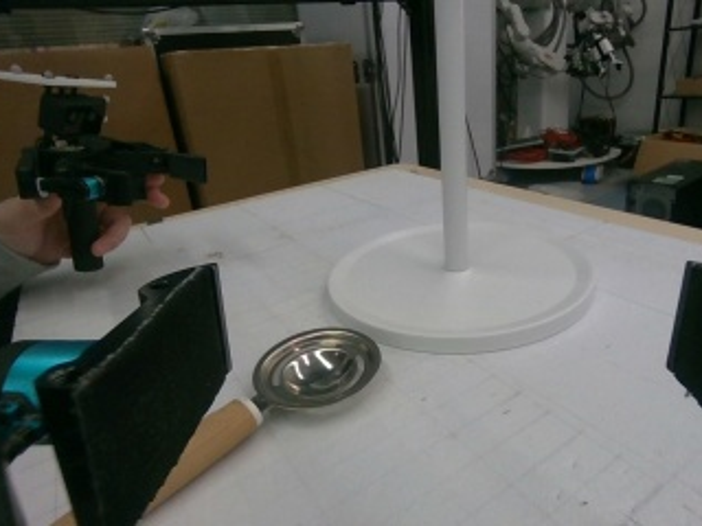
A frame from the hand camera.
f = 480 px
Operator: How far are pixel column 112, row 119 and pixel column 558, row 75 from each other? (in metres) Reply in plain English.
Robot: The segment joining pixel column 112, row 119 and pixel column 558, row 75 has a length of 2.353 metres.
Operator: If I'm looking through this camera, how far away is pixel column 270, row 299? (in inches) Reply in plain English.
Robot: Measured from the camera, pixel column 270, row 299 is 15.5 inches away.
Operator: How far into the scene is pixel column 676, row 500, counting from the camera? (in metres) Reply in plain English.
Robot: The camera is separated from pixel column 676, row 500 by 0.177 metres.
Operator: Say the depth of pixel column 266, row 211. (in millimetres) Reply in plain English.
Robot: Measured from the camera, pixel column 266, row 211 is 637 millimetres away.
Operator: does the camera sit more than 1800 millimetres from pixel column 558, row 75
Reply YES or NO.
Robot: YES
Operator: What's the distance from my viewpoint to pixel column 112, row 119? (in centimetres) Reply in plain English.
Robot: Pixel column 112, row 119 lies at roughly 183.1 centimetres from the camera.
